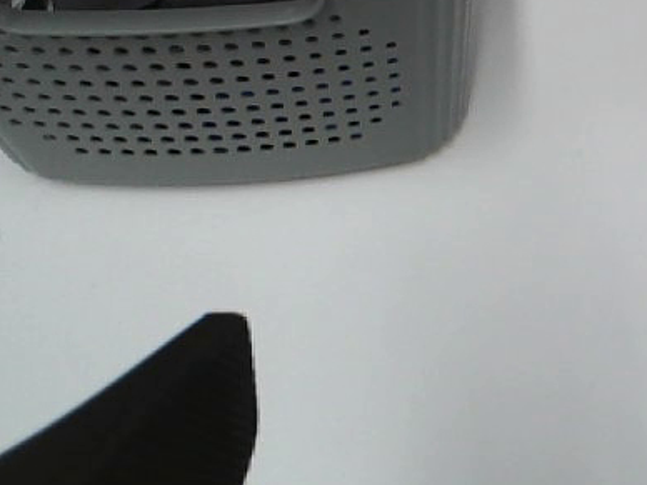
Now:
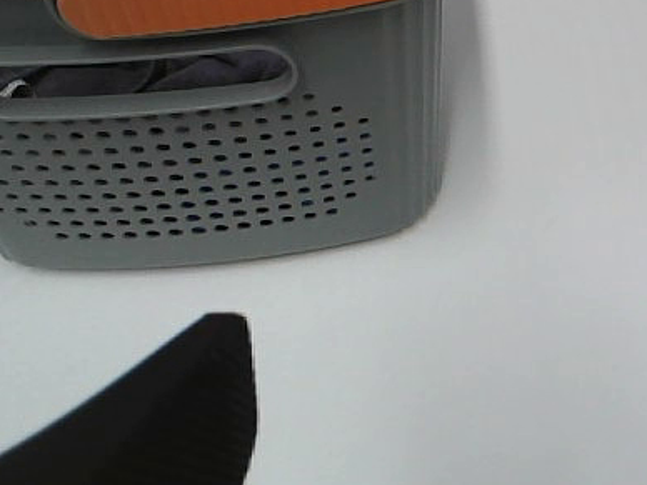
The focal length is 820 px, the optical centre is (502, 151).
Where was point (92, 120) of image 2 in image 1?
[108, 37]
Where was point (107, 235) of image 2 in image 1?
[127, 152]
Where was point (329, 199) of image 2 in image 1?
[353, 123]
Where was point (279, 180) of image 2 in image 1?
[302, 103]
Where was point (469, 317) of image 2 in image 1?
[493, 247]
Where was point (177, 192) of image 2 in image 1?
[198, 112]
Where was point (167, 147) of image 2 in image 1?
[187, 66]
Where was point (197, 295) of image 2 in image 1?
[218, 215]
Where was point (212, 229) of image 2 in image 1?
[234, 149]
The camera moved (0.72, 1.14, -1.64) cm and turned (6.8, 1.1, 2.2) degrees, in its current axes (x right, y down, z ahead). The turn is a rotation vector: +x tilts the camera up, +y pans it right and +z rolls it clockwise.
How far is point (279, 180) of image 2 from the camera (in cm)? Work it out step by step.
In image 1: (302, 103)
Lens distortion: small
Without the rotation = (302, 103) rotated by (-6.8, -1.1, -2.2) degrees = (285, 208)
Parallax in y = 208 - 180 = 28 px
Pixels from centre = 208 - 151 = 57 px
Depth = (focal length * move down - pixels from centre * move ahead) / parallax = (820 * 1.14 - 57 * (-1.64)) / 28 = (934.8 - (-93.48)) / 28 = 1028.28 / 28 = 36.7 cm
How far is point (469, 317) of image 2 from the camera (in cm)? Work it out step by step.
In image 1: (493, 247)
Lens distortion: small
Without the rotation = (493, 247) rotated by (-6.8, -1.1, -2.2) degrees = (483, 348)
Parallax in y = 348 - 317 = 31 px
Pixels from centre = 348 - 151 = 197 px
Depth = (focal length * move down - pixels from centre * move ahead) / parallax = (820 * 1.14 - 197 * (-1.64)) / 31 = (934.8 - (-323.08)) / 31 = 1257.88 / 31 = 40.6 cm
